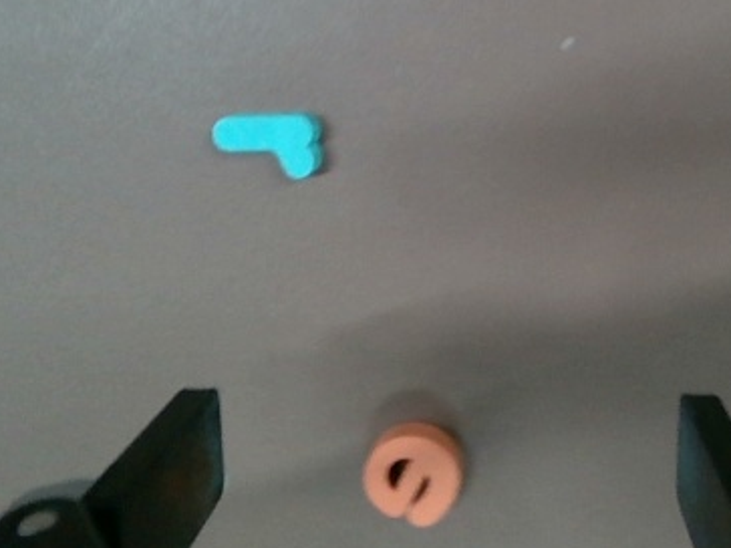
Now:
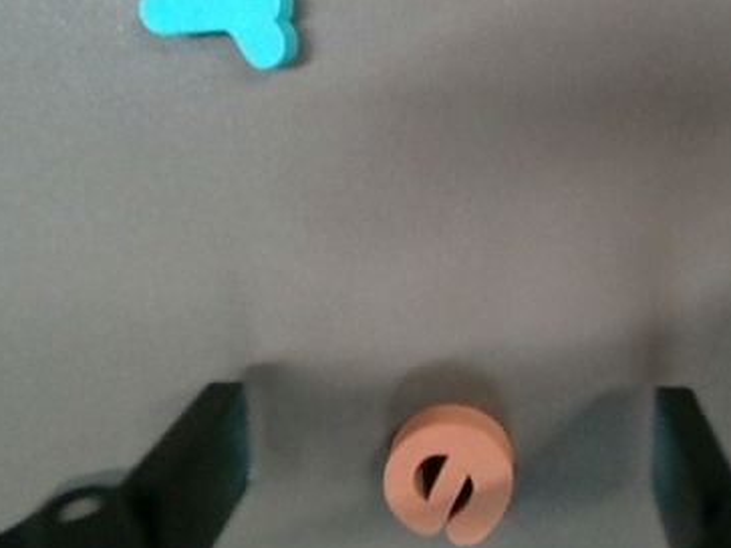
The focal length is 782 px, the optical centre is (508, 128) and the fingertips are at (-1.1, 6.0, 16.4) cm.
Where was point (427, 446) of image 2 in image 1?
[397, 452]
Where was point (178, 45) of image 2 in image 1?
[237, 160]
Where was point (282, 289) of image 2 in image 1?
[297, 328]
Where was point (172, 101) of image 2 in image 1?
[228, 199]
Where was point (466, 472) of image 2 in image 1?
[424, 473]
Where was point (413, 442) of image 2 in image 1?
[387, 448]
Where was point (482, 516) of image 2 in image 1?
[435, 506]
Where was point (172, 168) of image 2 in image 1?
[224, 244]
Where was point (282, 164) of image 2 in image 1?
[306, 243]
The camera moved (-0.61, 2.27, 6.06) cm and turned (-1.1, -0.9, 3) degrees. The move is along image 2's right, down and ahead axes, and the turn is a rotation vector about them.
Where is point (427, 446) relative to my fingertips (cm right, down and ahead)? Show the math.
Match in image 1: (397, 452)
Lens distortion: small
With the camera's turn undone = (397, 452) rotated by (1.1, 0.9, -3) degrees = (427, 439)
Disparity in y = 439 - 446 = -7 px, too small to triangulate
Depth ≈ 15.2 cm
Right of the camera = (x - centre x) * depth / focal length = (427 - 508) * 15.2 / 782 = -1.6 cm
Down from the camera = (y - centre y) * depth / focal length = (446 - 128) * 15.2 / 782 = 6.2 cm
From the fingertips = (right, down, depth) - fingertips = (-1.6, 6.2, 15.2) - (-1.1, 6.0, 16.4) = (-0.5, 0.2, -1.2) cm
Between the fingers? yes
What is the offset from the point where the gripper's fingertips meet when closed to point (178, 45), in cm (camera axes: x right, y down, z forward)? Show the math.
Match in image 1: (237, 160)
Lens distortion: small
With the camera's turn undone = (237, 160) rotated by (1.1, 0.9, -3) degrees = (253, 159)
Disparity in y = 159 - 45 = 114 px
Pixels from centre = 159 - 128 = 31 px
Depth = (focal length * move down - pixels from centre * move ahead) / disparity = (782 * 2.27 - 31 * 6.06) / 114 = (1775.14 - 187.86) / 114 = 1587.28 / 114 = 13.9 cm
Right of the camera = (x - centre x) * depth / focal length = (178 - 508) * 13.9 / 782 = -5.9 cm
Down from the camera = (y - centre y) * depth / focal length = (45 - 128) * 13.9 / 782 = -1.5 cm
From the fingertips = (right, down, depth) - fingertips = (-5.9, -1.5, 13.9) - (-1.1, 6.0, 16.4) = (-4.8, -7.5, -2.5) cm
Between the fingers? no
